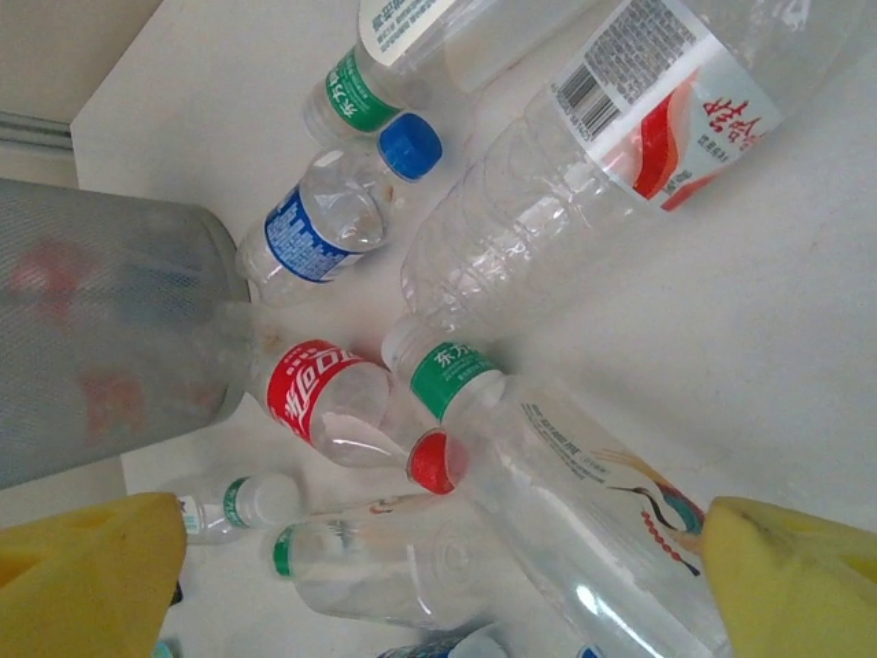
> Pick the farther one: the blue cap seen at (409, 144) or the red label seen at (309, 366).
the red label
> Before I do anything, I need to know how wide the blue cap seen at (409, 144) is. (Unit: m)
approx. 0.028 m
